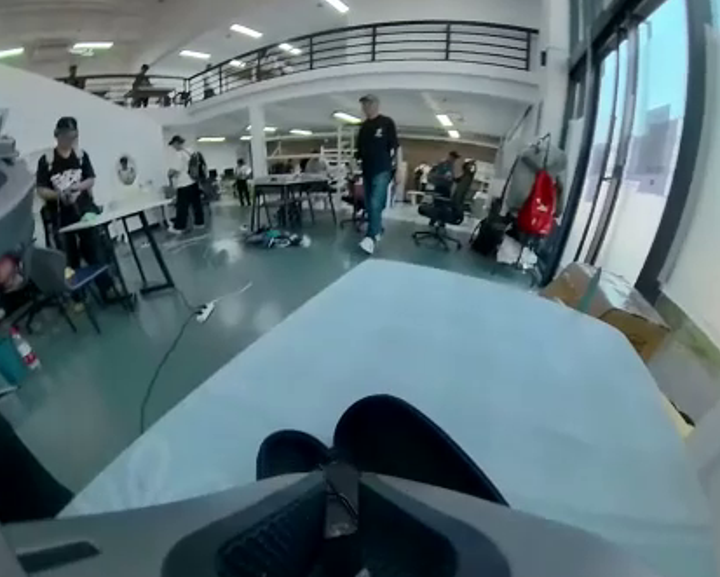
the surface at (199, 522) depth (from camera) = 4.5 centimetres
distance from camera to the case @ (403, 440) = 16.8 centimetres
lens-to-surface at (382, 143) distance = 284.5 centimetres
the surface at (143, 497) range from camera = 12.5 centimetres
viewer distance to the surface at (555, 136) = 261.6 centimetres
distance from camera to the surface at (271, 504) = 6.4 centimetres
